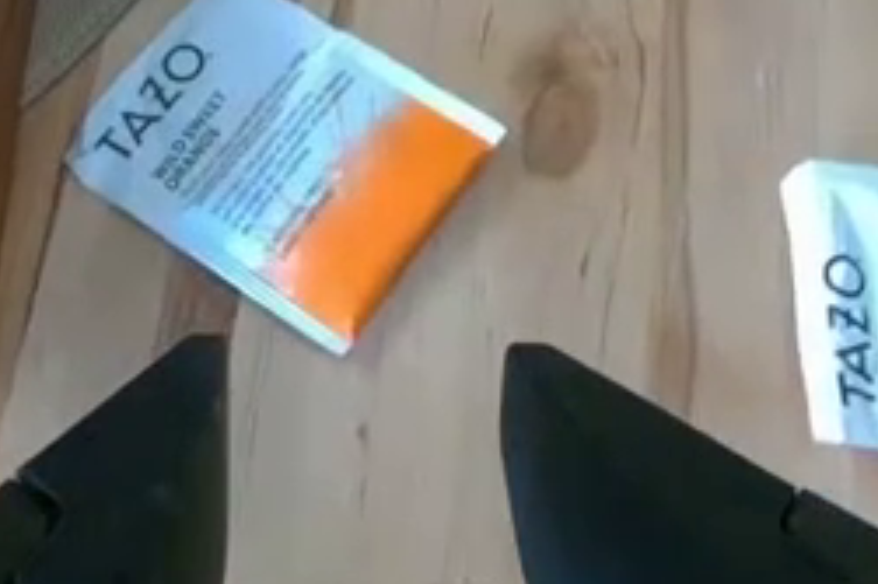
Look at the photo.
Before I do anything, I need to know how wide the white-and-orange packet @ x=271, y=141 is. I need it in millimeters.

80 mm

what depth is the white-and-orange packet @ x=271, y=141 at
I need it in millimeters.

261 mm

